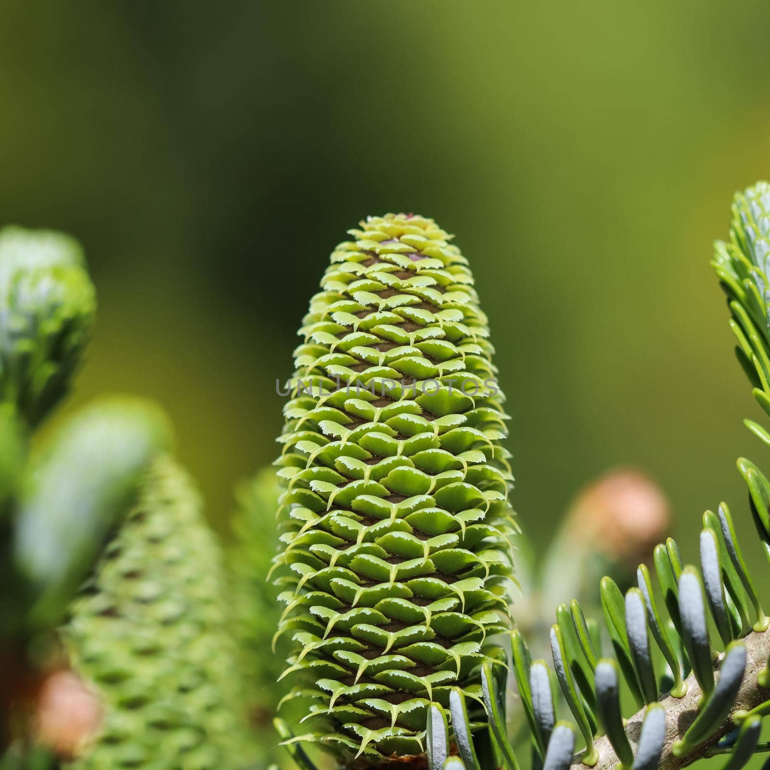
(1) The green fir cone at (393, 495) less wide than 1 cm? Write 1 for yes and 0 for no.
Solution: 0
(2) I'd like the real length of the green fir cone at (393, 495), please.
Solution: approximately 5.8 cm
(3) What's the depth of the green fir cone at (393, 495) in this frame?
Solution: approximately 13.1 cm
